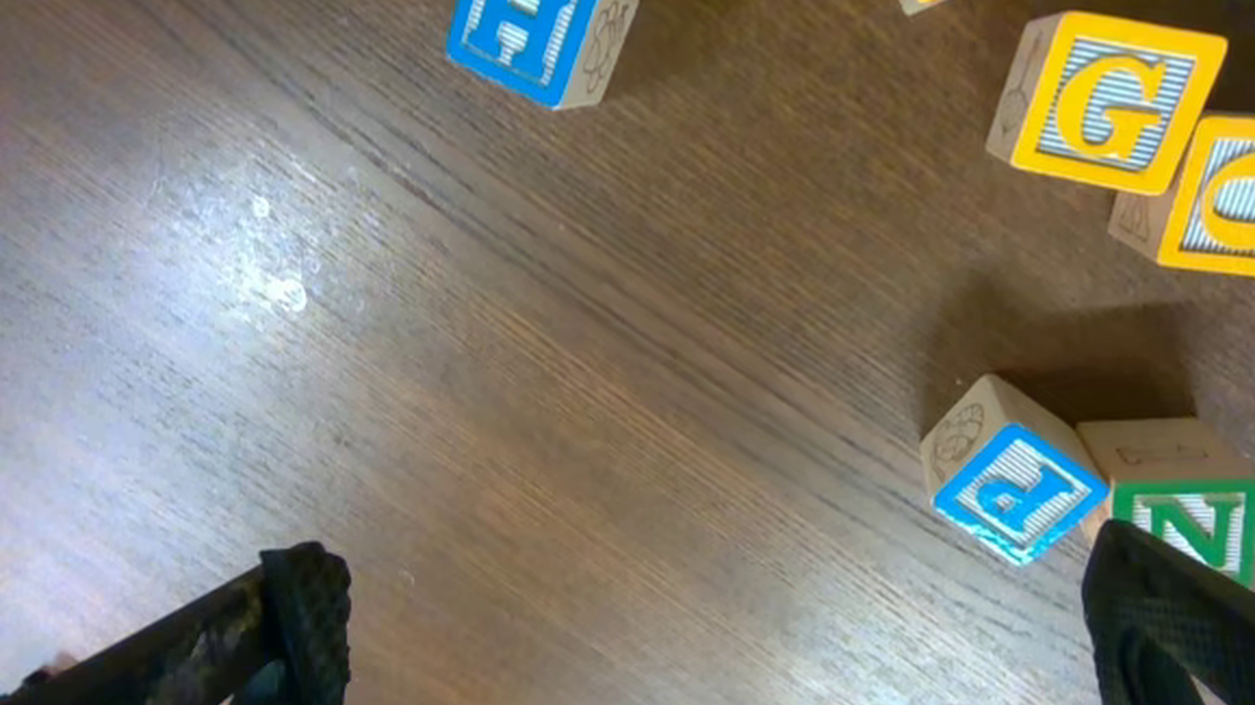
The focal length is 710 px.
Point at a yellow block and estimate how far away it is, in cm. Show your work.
Position in the image: (1245, 220)
Endpoints: (1234, 274), (1249, 118)
Span in the image = √((1249 - 1234)² + (274 - 118)²) = 157 px
Physical span ≈ 3.1 cm
Depth = focal length · physical span / span in the image = 710 · 3.1 / 157 = 14.0 cm
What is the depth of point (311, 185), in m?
0.217
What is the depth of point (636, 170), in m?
0.195
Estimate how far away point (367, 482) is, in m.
0.252
